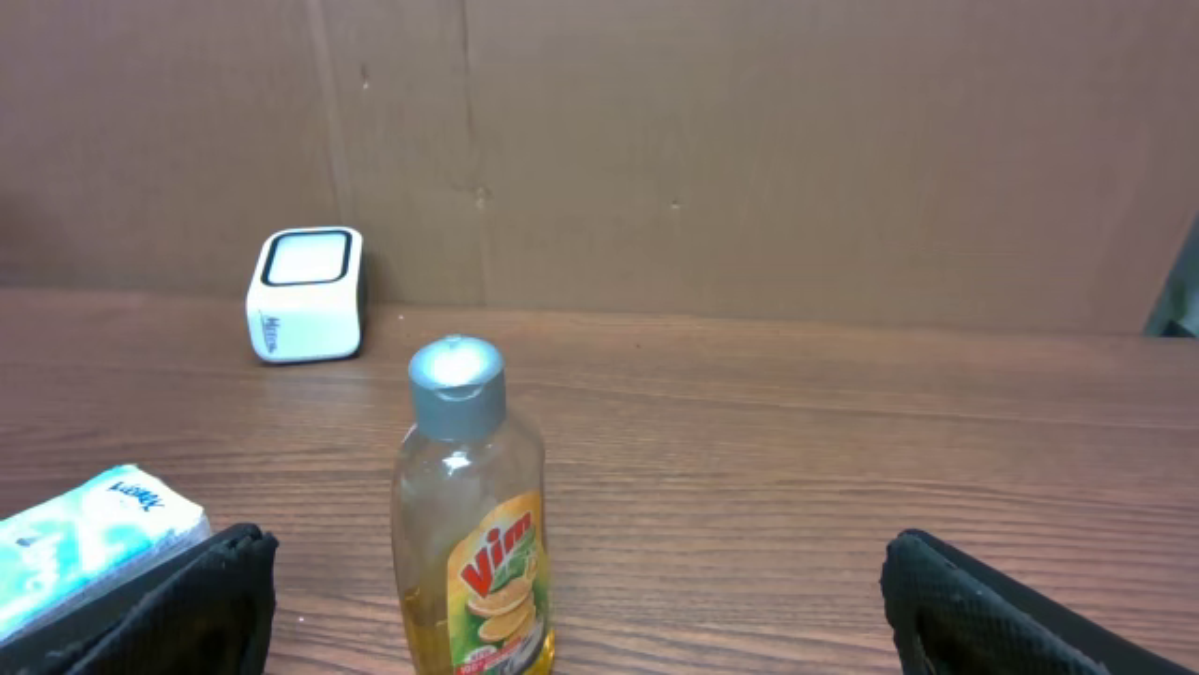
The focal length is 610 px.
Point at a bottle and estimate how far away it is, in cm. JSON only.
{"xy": [469, 516], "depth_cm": 20.6}
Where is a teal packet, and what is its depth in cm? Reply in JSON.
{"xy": [109, 527], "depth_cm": 19.9}
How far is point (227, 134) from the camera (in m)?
0.601
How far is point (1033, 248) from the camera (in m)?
0.558
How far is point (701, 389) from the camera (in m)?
0.495
